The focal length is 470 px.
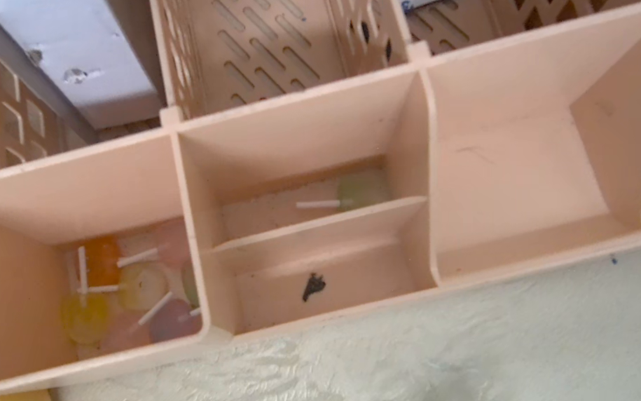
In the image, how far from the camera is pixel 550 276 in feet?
0.776

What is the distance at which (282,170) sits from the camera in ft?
0.664

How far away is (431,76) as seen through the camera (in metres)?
0.163

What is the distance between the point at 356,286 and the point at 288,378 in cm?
5.3

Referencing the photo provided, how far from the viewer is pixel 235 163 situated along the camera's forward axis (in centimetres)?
18.3

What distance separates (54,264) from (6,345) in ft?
0.180

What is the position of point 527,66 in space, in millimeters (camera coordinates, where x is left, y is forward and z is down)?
(-69, 176, -42)

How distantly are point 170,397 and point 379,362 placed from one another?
101mm

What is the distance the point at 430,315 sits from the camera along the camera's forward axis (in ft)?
0.751

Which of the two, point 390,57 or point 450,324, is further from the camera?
point 450,324

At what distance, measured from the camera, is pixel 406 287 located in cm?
21.5

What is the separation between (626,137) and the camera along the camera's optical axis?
19.6cm

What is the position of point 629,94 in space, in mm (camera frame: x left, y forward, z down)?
(-110, 191, -35)

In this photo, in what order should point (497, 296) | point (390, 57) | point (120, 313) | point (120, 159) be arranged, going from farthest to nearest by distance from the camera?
point (497, 296), point (120, 313), point (390, 57), point (120, 159)

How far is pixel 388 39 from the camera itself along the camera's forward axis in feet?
0.618

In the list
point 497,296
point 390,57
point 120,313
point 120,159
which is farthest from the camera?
point 497,296

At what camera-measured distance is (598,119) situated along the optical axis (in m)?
0.209

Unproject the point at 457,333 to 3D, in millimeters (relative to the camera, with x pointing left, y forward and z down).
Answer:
(-62, 227, 59)

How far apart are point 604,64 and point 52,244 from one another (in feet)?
0.774

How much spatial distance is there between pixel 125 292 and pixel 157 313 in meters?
0.018

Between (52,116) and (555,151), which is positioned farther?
(52,116)

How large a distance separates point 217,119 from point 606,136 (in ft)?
0.508
